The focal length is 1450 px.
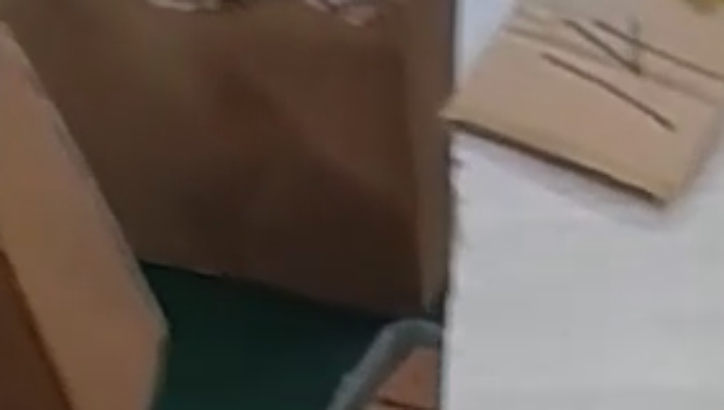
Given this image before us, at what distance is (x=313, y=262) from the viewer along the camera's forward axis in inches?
48.43

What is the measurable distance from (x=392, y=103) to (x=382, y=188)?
0.086 meters

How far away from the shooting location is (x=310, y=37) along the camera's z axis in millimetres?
1082

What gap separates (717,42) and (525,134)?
0.073 meters

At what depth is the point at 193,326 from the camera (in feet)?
4.081

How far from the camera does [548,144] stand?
0.440 metres

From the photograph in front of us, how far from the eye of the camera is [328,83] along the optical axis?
1.110 meters

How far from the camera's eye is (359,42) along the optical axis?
106.9 centimetres

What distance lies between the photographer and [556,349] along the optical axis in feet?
1.284

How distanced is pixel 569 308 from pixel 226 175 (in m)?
0.821

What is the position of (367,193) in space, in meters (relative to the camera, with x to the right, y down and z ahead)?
(0.004, -0.009, 1.172)

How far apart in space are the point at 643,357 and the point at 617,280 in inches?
1.12

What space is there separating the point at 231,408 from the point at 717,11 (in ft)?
2.611

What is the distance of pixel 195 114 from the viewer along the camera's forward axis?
117.0 centimetres

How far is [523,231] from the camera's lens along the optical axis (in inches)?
16.65

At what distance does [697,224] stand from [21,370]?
2.173ft

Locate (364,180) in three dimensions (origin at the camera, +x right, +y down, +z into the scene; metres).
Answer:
(0.002, -0.019, 1.164)

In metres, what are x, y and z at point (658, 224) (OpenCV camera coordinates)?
(0.087, 0.006, 0.420)
